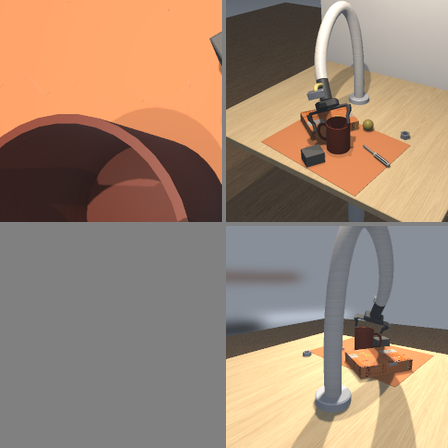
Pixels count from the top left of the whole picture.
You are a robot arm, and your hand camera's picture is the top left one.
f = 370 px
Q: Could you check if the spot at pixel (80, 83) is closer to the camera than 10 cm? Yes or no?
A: No.
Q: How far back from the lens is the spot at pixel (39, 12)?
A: 26 cm from the camera.
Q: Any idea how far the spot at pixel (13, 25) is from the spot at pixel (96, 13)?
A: Around 6 cm, point to point.
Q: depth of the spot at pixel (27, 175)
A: Its depth is about 16 cm.
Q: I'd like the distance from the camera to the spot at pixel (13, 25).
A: Around 27 cm.
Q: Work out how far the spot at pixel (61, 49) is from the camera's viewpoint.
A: Its depth is about 25 cm.
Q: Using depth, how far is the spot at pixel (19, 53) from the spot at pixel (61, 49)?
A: Straight line: 3 cm.
